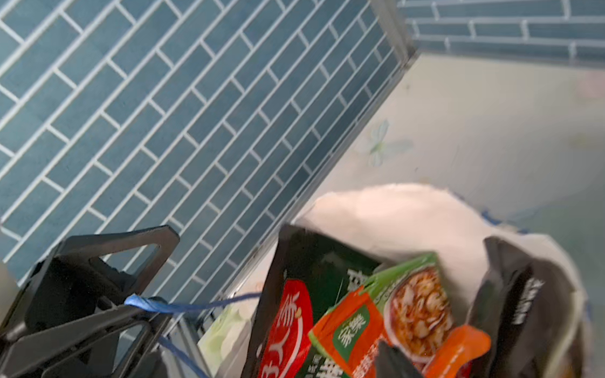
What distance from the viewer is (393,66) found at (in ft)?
2.75

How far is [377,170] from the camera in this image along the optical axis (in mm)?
673

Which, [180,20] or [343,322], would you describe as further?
[180,20]

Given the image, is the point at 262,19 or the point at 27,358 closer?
the point at 27,358

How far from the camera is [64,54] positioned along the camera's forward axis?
467 mm

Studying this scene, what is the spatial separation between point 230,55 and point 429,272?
0.48 m

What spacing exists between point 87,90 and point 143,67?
0.09m

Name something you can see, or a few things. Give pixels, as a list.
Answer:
- blue cord handle (143, 302)

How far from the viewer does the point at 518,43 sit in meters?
0.65

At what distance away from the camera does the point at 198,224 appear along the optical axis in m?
0.69

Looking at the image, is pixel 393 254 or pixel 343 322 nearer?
pixel 343 322

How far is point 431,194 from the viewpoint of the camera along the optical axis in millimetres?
260

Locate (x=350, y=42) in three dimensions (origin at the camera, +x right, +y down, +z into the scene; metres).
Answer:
(0.096, -0.284, 0.749)

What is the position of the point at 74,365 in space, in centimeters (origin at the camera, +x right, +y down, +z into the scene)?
(-12.0, 8.6, 18.5)

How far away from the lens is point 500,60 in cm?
67.0

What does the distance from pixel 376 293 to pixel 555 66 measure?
20.80 inches

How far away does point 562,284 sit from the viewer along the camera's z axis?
223 mm

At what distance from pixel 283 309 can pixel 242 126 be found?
0.45 m
